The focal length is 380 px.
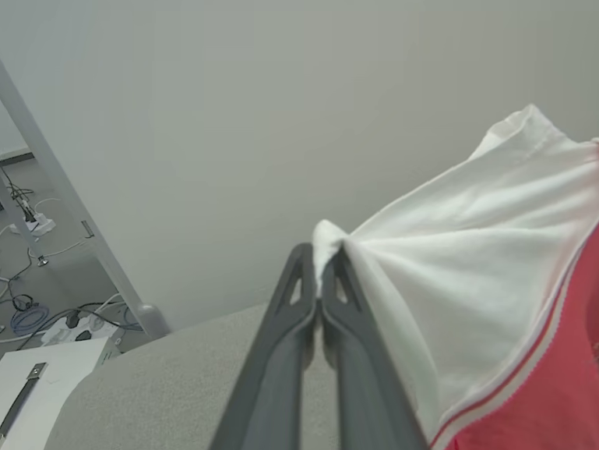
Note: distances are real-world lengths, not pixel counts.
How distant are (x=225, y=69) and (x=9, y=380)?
2.583 ft

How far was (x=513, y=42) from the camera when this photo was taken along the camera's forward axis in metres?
0.606

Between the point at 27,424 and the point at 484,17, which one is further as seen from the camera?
the point at 27,424

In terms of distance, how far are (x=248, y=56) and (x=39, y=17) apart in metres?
0.272

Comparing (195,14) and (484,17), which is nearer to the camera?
(195,14)

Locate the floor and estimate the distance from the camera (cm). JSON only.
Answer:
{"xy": [70, 281], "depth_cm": 136.1}

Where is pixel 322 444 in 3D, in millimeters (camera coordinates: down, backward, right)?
(206, -352, 22)

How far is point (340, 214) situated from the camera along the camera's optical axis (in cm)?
72.4

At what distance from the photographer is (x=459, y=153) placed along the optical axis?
696mm

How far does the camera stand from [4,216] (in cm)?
198.7

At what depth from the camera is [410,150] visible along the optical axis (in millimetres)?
680

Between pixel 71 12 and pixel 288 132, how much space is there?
0.334 metres

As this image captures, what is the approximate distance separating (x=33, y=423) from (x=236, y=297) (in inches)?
17.14

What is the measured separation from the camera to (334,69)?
1.911 ft

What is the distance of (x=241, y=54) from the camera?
0.548 metres

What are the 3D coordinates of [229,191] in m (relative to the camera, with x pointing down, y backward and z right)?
(-0.060, -0.663, -0.122)

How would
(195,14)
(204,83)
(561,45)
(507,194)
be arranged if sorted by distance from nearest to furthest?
(507,194), (195,14), (204,83), (561,45)

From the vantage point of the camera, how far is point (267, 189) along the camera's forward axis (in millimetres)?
674
